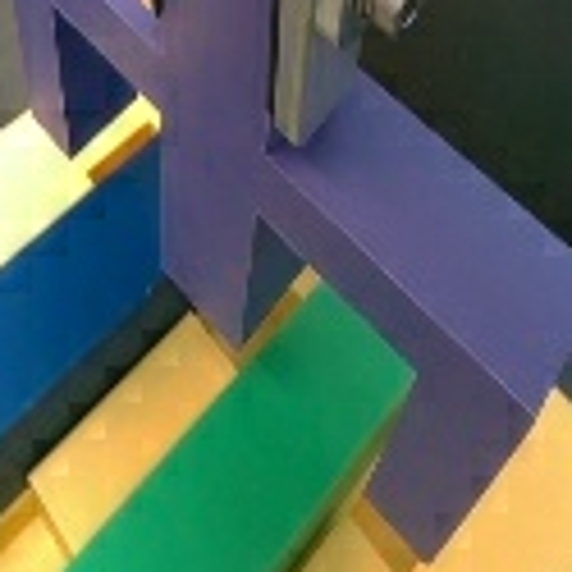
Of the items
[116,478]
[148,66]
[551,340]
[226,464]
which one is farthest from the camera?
[116,478]

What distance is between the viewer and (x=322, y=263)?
151mm

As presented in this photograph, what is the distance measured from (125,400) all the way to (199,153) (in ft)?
0.32

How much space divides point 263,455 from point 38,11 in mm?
112

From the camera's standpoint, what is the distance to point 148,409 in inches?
9.36

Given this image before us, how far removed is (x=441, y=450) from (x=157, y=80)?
0.280 ft

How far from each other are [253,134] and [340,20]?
38 mm

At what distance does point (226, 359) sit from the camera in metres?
0.25

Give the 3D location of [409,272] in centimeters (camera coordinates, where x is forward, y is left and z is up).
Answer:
(13.8, -2.3, 0.2)

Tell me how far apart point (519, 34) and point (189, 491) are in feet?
0.66

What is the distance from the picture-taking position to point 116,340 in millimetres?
226

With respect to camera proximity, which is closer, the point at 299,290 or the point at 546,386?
the point at 546,386

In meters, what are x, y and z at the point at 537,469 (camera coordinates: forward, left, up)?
(0.251, -0.082, -0.044)

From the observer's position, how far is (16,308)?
21.5 cm

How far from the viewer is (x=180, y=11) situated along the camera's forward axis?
14.1cm

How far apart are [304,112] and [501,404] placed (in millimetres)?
52

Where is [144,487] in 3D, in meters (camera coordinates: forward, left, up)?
(0.200, 0.040, -0.042)

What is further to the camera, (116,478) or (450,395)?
(116,478)

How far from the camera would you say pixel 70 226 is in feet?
0.76

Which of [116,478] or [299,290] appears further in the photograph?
[299,290]

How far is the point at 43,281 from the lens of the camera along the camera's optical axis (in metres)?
0.22

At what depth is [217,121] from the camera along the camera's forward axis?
15.1 cm

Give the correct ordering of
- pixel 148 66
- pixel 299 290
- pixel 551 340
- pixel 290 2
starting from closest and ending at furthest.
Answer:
1. pixel 290 2
2. pixel 551 340
3. pixel 148 66
4. pixel 299 290
